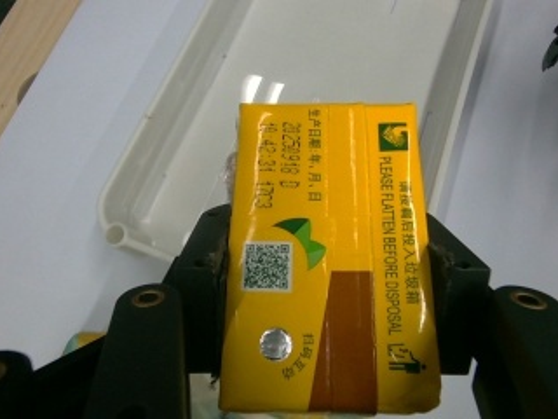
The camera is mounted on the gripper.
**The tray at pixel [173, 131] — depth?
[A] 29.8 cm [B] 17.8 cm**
[A] 29.8 cm

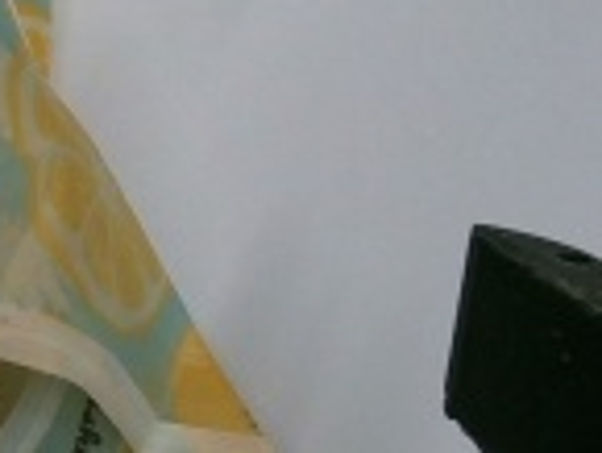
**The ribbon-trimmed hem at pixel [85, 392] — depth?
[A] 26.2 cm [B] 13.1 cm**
[B] 13.1 cm

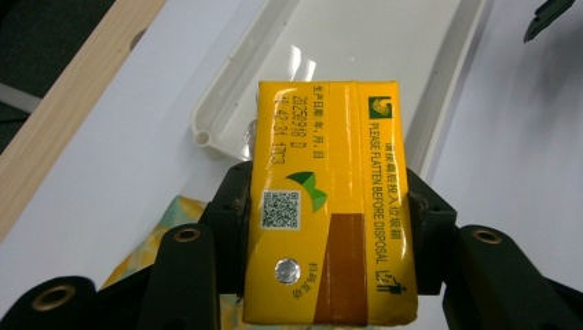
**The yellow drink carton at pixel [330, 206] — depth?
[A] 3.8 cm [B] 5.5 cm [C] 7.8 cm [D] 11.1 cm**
[C] 7.8 cm

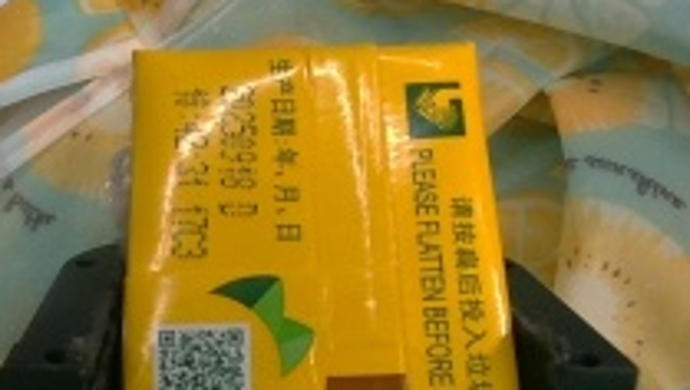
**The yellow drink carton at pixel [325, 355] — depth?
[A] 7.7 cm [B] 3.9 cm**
[A] 7.7 cm

